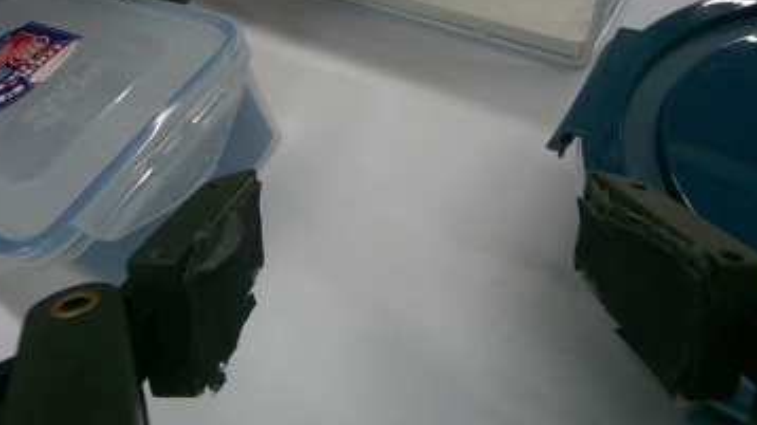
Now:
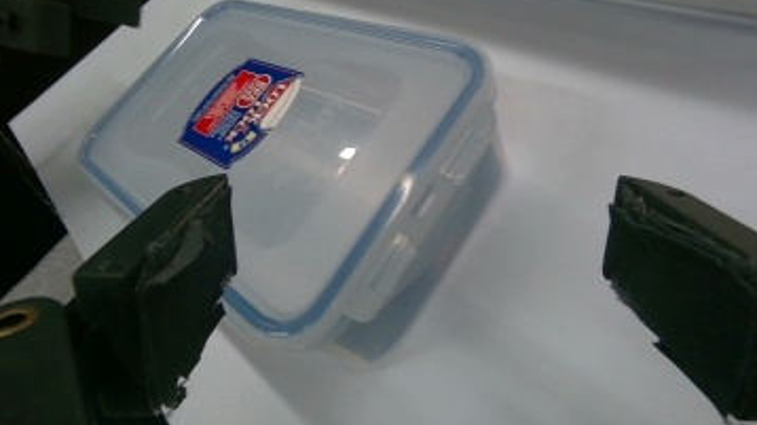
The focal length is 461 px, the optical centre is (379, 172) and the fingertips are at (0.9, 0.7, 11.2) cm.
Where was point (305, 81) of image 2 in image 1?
[81, 43]
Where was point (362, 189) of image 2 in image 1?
[116, 131]
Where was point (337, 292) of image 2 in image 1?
[78, 213]
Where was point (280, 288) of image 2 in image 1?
[23, 215]
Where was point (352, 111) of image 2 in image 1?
[119, 68]
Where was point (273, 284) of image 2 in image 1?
[18, 211]
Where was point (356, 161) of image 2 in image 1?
[115, 109]
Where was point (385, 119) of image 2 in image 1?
[147, 75]
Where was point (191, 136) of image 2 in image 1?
out of view
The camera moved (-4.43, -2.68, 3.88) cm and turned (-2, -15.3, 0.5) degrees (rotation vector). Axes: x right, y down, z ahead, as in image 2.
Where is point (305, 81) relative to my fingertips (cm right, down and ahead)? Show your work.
Same point in image 1: (81, 43)
Lens distortion: small
With the camera's turn undone = (81, 43) rotated by (2, 15.3, -0.5) degrees = (230, 44)
Parallax in x = 230 − 305 = -75 px
Pixels from centre = 230 − 379 = -149 px
Depth = (focal length × move right − pixels from centre × move ahead) / parallax = (461 × (-4.43) − (-149) × 3.88) / (-75) = (-2042.23 − (-578.12)) / (-75) = -1464.11 / (-75) = 19.5 cm
Right of the camera = (x − centre x) × depth / focal length = (305 − 379) × 19.5 / 461 = -3.1 cm
Down from the camera = (y − centre y) × depth / focal length = (81 − 172) × 19.5 / 461 = -3.8 cm
From the fingertips = (right, down, depth) − fingertips = (-3.1, -3.8, 19.5) − (0.9, 0.7, 11.2) = (-4.0, -4.5, 8.3) cm
Would closing now pinch that exact spot? no
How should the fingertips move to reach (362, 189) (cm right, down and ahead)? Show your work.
Same point in image 1: (116, 131)
Lens distortion: small
With the camera's turn undone = (116, 131) rotated by (2, 15.3, -0.5) degrees = (260, 121)
Parallax in x = 260 − 362 = -102 px
Pixels from centre = 260 − 379 = -119 px
Depth = (focal length × move right − pixels from centre × move ahead) / parallax = (461 × (-4.43) − (-119) × 3.88) / (-102) = (-2042.23 − (-461.72)) / (-102) = -1580.51 / (-102) = 15.5 cm
Right of the camera = (x − centre x) × depth / focal length = (362 − 379) × 15.5 / 461 = -0.6 cm
Down from the camera = (y − centre y) × depth / focal length = (189 − 172) × 15.5 / 461 = 0.6 cm
From the fingertips = (right, down, depth) − fingertips = (-0.6, 0.6, 15.5) − (0.9, 0.7, 11.2) = (-1.5, -0.1, 4.3) cm
Would closing now pinch that exact spot? no
